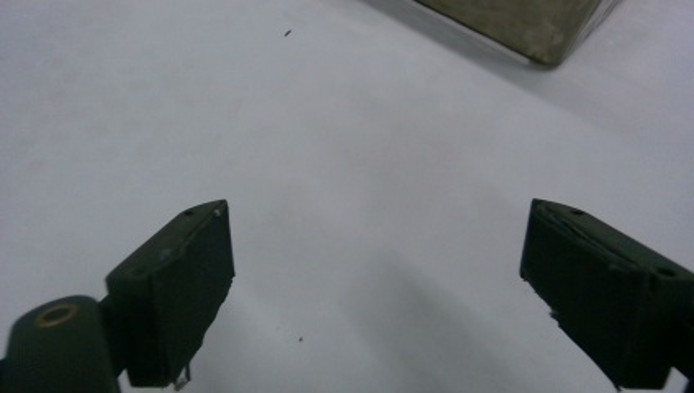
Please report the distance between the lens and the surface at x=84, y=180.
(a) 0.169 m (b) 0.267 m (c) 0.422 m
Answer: (a)
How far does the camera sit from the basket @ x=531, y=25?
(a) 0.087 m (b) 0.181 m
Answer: (b)
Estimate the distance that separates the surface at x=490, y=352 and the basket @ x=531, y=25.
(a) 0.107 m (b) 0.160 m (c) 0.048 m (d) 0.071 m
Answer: (b)
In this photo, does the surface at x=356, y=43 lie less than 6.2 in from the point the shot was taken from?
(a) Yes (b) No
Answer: (b)
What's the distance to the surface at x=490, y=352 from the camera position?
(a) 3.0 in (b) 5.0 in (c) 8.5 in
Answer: (b)
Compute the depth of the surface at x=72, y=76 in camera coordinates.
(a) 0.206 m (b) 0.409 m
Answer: (a)
